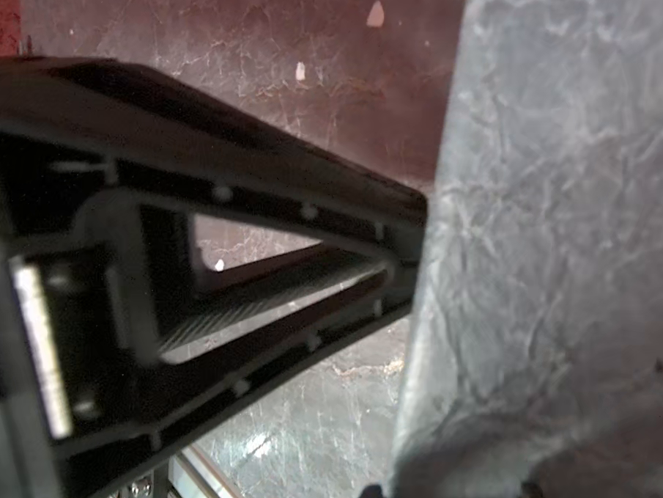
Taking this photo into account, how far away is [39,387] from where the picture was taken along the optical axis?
0.086 m

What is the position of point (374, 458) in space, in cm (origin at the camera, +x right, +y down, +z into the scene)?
(1.9, 7.9, 20.3)

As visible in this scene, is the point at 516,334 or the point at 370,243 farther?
the point at 370,243

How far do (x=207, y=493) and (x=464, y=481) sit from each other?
27.8 centimetres

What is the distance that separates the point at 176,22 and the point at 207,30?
37 millimetres

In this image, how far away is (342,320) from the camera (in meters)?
0.109

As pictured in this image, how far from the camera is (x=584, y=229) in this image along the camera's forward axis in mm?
75

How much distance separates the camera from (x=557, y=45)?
0.072 m

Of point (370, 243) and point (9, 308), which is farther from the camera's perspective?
point (370, 243)

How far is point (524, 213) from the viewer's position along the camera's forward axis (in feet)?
0.255

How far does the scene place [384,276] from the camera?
0.363ft

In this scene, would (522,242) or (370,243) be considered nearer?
(522,242)

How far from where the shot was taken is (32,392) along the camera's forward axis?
0.283ft

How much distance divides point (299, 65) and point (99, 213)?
15.1 centimetres

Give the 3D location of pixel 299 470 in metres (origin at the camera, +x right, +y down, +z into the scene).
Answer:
(-0.012, 0.098, 0.248)

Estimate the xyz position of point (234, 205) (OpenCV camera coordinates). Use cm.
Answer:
(-1.5, -0.7, 9.1)

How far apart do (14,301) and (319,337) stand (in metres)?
0.050

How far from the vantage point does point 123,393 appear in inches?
3.78

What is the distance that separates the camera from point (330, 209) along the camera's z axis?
0.321 feet
